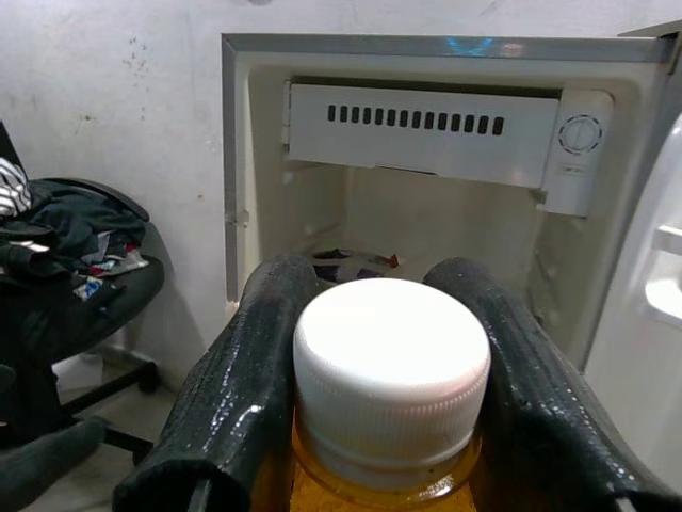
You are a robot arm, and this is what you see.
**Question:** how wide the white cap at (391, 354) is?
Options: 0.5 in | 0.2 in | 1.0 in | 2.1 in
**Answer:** 1.0 in

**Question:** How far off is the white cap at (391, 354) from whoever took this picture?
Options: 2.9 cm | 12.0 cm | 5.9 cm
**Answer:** 5.9 cm

